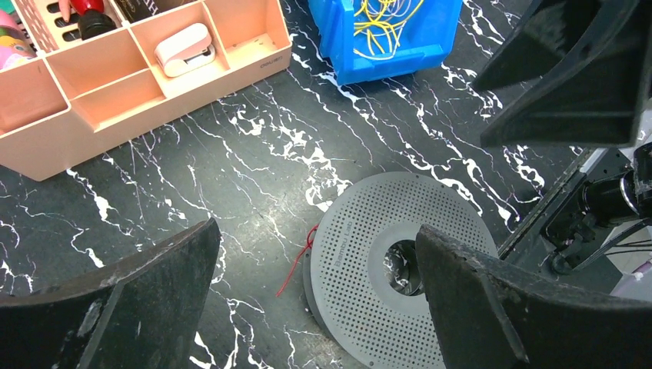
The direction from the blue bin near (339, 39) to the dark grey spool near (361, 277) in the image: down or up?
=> Down
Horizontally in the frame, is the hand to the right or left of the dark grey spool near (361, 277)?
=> Left
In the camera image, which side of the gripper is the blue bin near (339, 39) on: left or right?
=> Right
